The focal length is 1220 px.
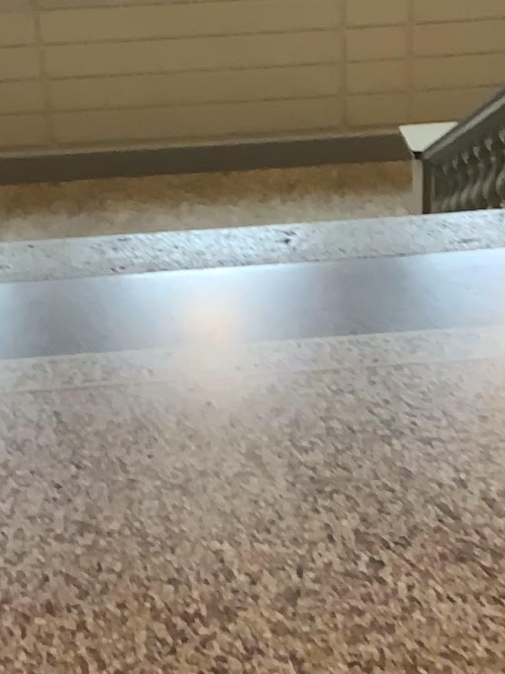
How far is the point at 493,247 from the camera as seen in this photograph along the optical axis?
12.5 feet

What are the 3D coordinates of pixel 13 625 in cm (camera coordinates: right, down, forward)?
(-44, 53, 227)

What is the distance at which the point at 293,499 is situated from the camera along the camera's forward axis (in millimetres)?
2600

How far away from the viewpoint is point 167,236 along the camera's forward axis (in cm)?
407

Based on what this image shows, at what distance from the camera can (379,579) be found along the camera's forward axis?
7.68 ft

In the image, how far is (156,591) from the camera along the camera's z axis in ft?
7.67

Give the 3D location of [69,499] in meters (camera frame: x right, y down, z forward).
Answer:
(-0.39, 0.35, 2.64)

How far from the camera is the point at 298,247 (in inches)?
154

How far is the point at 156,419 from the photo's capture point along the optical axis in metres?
2.94

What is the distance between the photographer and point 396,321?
11.1 ft

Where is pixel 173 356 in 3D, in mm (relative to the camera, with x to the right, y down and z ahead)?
(-210, 51, 3241)

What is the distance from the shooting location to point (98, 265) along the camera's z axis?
3854 mm
